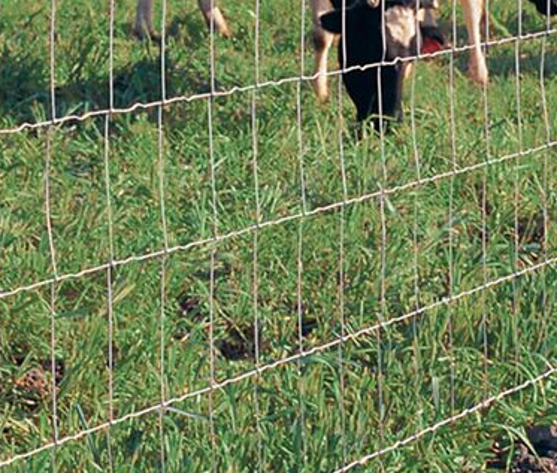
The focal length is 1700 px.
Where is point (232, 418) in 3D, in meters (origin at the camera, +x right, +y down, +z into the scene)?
(-0.11, 0.42, 3.98)

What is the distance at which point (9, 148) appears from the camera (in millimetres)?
6834

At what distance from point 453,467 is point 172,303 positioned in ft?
3.98

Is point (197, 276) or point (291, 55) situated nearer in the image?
point (197, 276)

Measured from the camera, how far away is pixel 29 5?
10.2 m

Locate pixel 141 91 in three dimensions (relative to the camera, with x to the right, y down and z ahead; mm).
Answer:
(-671, -706, 8264)

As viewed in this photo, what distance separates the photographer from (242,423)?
4049mm

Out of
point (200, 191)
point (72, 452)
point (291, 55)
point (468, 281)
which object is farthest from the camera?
point (291, 55)

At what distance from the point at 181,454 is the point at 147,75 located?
197 inches

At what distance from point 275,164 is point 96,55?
257 centimetres

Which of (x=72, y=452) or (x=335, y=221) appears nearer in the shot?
(x=72, y=452)

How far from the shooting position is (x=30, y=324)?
4.95 m

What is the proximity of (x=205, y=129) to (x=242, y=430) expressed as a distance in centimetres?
314

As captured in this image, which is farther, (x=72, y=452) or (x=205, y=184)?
(x=205, y=184)

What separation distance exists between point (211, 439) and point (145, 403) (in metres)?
0.42

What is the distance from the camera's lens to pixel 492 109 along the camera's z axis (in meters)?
7.80

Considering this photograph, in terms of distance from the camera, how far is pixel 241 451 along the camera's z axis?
3.89 m

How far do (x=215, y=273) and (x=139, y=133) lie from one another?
5.91 ft

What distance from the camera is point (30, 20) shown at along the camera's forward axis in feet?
30.7

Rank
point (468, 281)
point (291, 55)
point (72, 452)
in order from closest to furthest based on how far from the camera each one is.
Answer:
point (72, 452) < point (468, 281) < point (291, 55)

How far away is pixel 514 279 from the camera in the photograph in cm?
473

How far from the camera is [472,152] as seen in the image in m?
6.61

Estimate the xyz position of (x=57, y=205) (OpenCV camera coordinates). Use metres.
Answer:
(-0.78, -0.11, 6.03)
